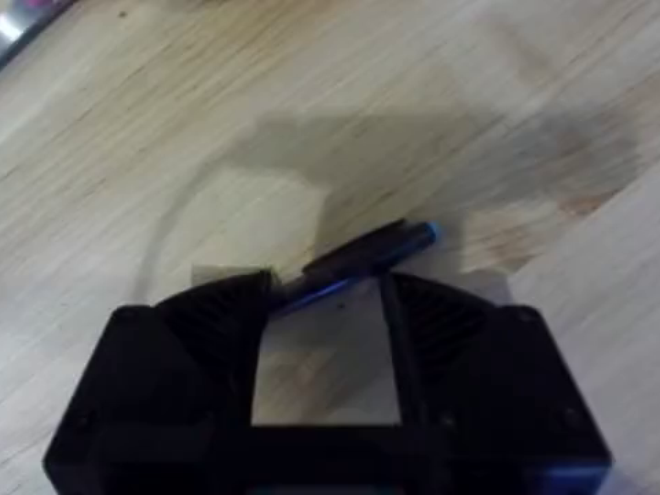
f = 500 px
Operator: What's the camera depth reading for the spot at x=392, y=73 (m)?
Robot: 0.212 m
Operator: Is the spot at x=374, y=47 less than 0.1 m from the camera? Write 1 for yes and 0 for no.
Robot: 0
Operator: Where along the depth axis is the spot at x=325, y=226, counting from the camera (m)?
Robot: 0.213 m
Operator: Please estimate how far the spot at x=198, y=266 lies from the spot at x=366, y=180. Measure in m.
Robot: 0.081 m
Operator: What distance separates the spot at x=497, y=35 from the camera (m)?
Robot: 0.208 m
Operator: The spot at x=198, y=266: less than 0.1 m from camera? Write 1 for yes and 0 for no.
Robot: 0
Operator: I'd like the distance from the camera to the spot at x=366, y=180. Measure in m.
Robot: 0.212 m
